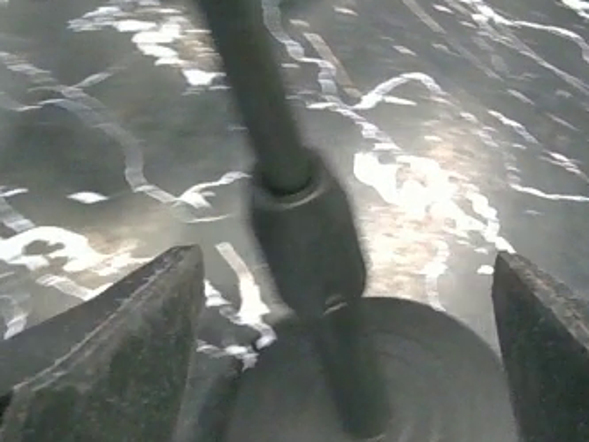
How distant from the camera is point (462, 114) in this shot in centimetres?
31.9

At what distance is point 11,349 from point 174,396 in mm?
43

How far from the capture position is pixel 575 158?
1.077 feet

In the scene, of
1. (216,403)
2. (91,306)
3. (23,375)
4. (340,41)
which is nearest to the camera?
(23,375)

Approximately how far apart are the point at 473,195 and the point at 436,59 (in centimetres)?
6.6

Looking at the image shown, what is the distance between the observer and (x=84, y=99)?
287mm

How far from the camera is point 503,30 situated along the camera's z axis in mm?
326

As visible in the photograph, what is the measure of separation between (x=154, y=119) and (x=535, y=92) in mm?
180

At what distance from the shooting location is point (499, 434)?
24.2cm

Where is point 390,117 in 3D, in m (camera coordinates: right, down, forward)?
(0.044, -0.047, 0.311)

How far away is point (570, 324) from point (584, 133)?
26.1 centimetres

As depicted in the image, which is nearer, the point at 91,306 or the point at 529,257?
the point at 91,306

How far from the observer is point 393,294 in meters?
0.305

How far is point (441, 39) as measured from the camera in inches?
12.59

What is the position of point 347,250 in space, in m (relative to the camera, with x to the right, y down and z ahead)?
(0.012, 0.007, 0.158)

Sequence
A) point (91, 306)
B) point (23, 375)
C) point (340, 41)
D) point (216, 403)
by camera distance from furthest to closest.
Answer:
1. point (340, 41)
2. point (216, 403)
3. point (91, 306)
4. point (23, 375)

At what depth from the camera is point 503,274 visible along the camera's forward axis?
0.138m

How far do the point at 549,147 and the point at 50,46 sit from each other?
0.229 m

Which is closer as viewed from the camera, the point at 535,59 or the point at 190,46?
the point at 190,46

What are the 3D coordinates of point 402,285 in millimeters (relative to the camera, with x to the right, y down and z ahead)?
(48, 28, 306)

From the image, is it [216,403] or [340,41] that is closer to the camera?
[216,403]

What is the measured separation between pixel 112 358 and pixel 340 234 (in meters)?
0.067

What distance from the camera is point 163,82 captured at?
0.293 meters
